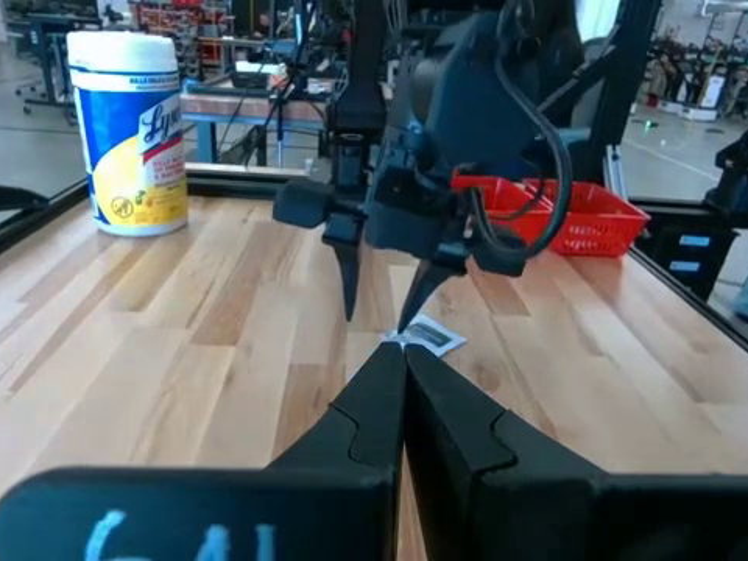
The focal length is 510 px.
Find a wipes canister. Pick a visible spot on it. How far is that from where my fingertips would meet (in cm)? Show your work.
Where the fingertips would meet: pixel (410, 374), depth ≈ 11.0 cm
Wipes canister: pixel (122, 63), depth ≈ 50.1 cm
Forward = object depth - fingertip depth = 50.1 - 11.0 = 39.1 cm
Right of the fingertips ≈ -25.2 cm
Down from the fingertips ≈ -24.2 cm
Total distance = √(forward² + right² + down²) = √(39.1² + (-25.2)² + (-24.2)²) = 52.4 cm
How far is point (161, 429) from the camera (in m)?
0.320
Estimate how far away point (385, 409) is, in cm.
7.4
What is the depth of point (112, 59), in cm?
49.8
